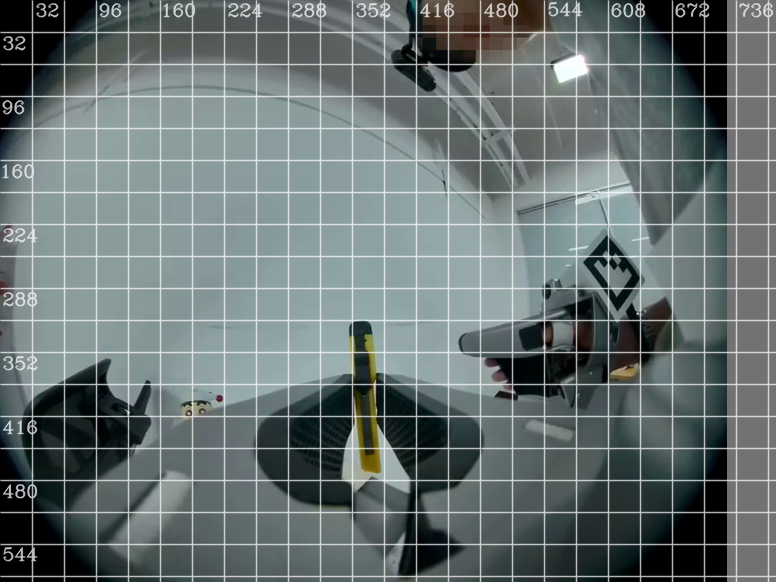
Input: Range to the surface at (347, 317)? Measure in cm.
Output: 66.7 cm or so.
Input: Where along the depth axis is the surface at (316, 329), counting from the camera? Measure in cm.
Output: The depth is 59.6 cm.
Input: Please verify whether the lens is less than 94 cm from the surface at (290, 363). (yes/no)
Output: yes
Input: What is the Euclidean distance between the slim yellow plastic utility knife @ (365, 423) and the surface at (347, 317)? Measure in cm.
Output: Estimated: 57.5 cm.
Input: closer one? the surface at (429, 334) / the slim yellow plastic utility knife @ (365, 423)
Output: That would be the slim yellow plastic utility knife @ (365, 423).
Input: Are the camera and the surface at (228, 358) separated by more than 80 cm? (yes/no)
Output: no
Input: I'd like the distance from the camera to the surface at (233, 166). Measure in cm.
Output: Looks like 46.4 cm.
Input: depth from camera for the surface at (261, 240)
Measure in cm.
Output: Its depth is about 52.0 cm.
